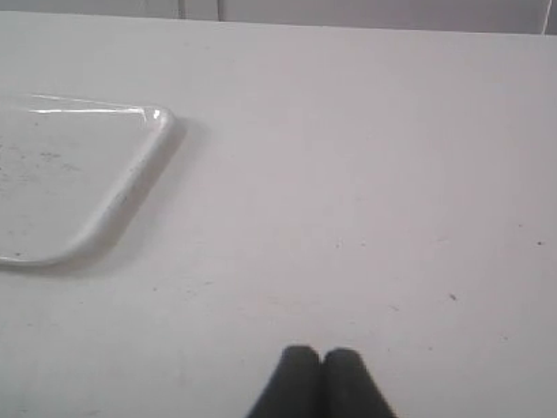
Q: What's nearer the camera in this picture, the surface at (41, 332) or the surface at (538, 2)?
A: the surface at (41, 332)
Q: Camera distance of the surface at (104, 10)?
A: 792 millimeters
Q: Which is further off, the surface at (407, 117) or the surface at (443, 376)?
A: the surface at (407, 117)
Q: camera to the surface at (64, 40) distance pls
A: 663 millimeters
Q: Quick one: depth of the surface at (316, 31)?
A: 685 millimeters
Q: Calculate the distance from the surface at (443, 376) to the surface at (64, 40).
A: 508 millimeters
